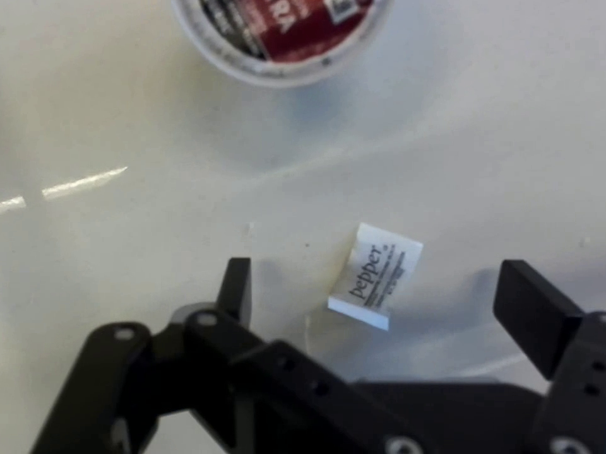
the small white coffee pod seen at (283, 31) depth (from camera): 10.1 centimeters
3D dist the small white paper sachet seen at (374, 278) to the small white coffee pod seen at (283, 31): 10.1 centimeters
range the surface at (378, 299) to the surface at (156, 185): 9.2 centimeters
